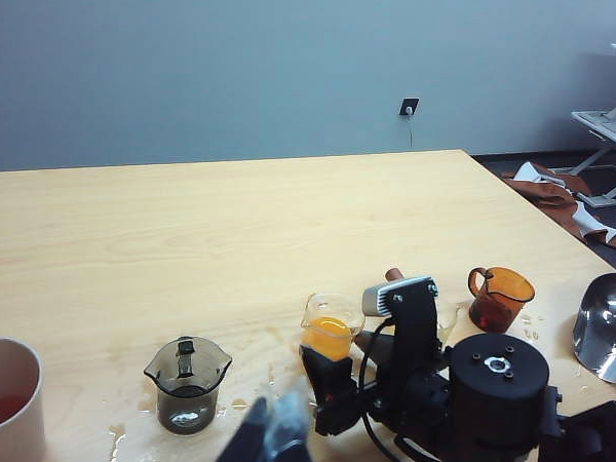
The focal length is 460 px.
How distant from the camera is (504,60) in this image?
2.411 meters

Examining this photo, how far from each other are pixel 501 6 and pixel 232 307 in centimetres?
227.4

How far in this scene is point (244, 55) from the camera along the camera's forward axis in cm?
180.4

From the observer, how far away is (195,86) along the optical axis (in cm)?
178.8

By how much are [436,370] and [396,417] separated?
0.049m

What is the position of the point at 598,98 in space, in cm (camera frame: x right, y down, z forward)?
(176.7, -81.1, 281.9)

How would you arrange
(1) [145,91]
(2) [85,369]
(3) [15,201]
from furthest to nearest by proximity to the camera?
(1) [145,91] > (3) [15,201] > (2) [85,369]

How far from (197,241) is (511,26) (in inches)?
90.11

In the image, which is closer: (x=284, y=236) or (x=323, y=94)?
(x=284, y=236)

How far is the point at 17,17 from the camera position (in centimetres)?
141.1

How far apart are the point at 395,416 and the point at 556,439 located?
4.56 inches

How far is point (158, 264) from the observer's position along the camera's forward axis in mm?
559

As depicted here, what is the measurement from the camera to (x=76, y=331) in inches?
18.30

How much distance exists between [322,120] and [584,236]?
147.8 centimetres

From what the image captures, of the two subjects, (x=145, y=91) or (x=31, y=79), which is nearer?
(x=31, y=79)

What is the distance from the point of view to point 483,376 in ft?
0.965

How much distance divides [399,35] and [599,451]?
2.070 m

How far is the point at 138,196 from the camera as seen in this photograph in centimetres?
65.8

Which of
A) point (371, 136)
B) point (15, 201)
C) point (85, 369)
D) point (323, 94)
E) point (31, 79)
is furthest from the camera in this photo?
point (371, 136)

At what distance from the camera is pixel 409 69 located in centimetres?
221.2

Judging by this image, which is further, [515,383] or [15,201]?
[15,201]

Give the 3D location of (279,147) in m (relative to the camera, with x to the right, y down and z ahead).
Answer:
(-0.129, -0.383, 2.132)

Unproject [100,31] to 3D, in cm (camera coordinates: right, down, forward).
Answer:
(-67.3, -64.8, 153.1)
